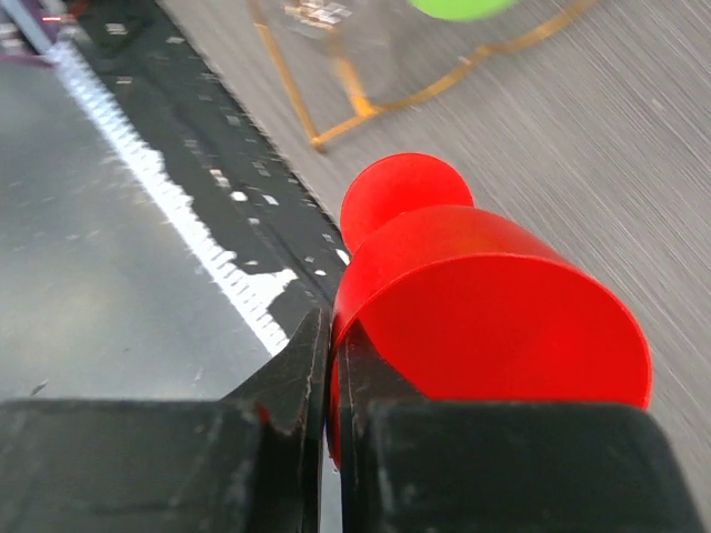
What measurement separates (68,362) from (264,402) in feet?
1.77

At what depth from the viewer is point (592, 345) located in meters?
0.14

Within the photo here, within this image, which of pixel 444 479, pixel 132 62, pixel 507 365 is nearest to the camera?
pixel 444 479

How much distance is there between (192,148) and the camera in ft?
1.60

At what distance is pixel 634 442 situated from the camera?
3.3cm

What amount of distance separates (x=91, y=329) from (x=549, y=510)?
570 millimetres

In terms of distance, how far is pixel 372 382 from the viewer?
89mm

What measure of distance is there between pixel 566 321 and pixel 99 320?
1.643ft

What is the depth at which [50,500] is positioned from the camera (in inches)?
1.16

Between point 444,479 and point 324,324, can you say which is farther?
point 324,324

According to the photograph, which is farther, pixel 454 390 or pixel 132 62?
pixel 132 62

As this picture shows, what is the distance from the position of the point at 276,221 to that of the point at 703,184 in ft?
1.27

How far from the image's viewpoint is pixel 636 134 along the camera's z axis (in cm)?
42.9

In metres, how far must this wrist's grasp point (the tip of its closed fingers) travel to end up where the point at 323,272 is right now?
0.33

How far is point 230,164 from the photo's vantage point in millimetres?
483

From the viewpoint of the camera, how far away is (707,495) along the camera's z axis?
43.4 centimetres

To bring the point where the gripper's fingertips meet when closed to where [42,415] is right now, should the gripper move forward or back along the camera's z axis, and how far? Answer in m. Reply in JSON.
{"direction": "back", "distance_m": 0.116}

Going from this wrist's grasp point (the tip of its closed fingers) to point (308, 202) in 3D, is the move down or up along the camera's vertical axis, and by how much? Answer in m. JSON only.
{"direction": "up", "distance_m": 0.080}

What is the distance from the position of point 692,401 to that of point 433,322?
39.5cm

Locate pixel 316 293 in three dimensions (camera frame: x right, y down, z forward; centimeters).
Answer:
(-3.9, 2.7, 47.5)

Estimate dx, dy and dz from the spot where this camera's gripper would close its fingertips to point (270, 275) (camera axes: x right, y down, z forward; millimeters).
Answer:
(-78, -8, 332)

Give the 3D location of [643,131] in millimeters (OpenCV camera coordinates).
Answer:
(254, -119, 428)

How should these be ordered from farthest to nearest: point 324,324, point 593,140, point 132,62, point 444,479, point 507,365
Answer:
point 132,62
point 593,140
point 507,365
point 324,324
point 444,479

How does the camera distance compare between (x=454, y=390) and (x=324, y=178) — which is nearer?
(x=454, y=390)

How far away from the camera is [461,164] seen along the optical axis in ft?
1.48

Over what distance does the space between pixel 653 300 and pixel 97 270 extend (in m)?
0.55

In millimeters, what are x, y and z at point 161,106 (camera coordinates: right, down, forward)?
(-201, -166, 490)
